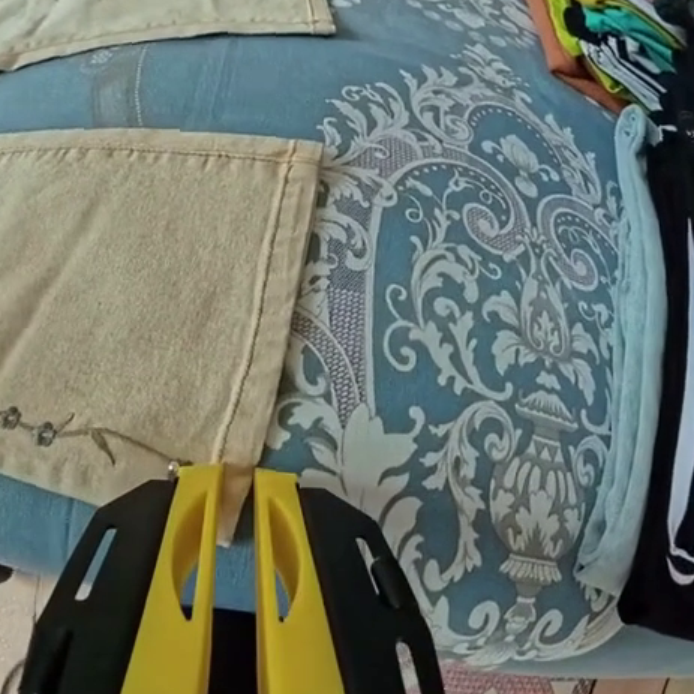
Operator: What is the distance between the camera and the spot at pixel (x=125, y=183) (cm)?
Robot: 24.7 centimeters
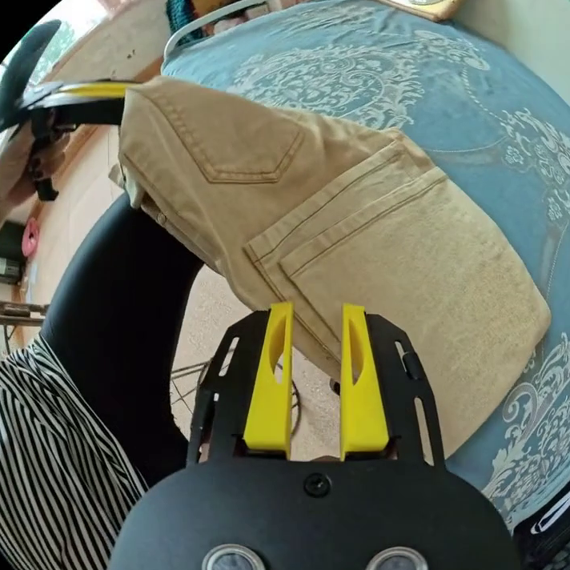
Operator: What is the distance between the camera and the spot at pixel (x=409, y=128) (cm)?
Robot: 27.4 centimeters
